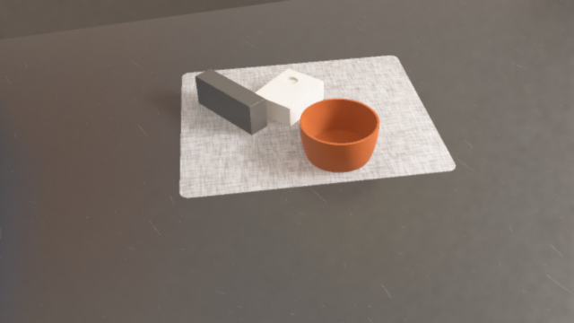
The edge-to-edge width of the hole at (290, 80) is 2.7 centimeters.
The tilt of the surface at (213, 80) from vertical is 89°.
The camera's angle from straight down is 50°.
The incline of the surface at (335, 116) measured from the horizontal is 82°.
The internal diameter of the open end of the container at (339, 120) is 12.1 centimeters.
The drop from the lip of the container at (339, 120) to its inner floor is 5.8 centimeters.
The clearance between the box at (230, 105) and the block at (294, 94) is 1.5 centimeters.
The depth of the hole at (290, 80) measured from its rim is 0.6 centimeters.
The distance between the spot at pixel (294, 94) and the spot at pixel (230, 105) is 11.7 centimeters.
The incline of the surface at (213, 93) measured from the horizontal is 90°.
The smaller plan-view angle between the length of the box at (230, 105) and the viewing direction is 44°.
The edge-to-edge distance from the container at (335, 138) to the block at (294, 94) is 4.5 centimeters.
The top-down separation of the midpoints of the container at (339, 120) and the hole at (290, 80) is 18.1 centimeters.
